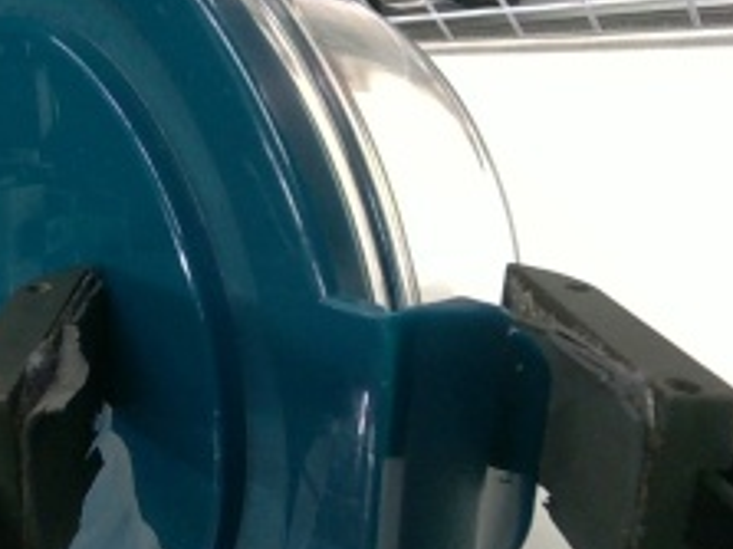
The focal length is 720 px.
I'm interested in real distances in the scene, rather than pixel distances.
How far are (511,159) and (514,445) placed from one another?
0.37 meters

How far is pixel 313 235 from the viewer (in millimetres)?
73

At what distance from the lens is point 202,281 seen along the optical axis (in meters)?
0.08

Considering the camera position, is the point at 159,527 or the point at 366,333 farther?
the point at 159,527

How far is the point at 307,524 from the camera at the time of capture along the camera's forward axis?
0.255 ft

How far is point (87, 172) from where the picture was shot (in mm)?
93

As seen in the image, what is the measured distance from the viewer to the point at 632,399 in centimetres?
7.6

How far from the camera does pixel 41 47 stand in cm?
9.4

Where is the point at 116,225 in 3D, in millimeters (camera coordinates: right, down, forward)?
(-33, -7, 90)

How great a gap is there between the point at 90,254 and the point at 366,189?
0.141ft

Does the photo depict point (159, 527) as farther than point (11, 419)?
Yes

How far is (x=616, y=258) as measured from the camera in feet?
1.28

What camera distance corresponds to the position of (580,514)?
83mm

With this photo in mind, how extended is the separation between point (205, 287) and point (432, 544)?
0.121 ft

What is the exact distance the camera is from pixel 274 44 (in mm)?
77

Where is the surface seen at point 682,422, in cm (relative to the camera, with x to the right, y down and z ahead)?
(2.9, 1.4, 7.2)

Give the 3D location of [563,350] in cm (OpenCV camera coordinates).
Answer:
(2.2, 0.9, 8.5)

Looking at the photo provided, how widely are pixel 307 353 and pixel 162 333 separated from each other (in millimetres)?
24

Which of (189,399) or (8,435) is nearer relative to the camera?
(8,435)

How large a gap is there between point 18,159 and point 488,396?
8.4cm

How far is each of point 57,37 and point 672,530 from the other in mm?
93
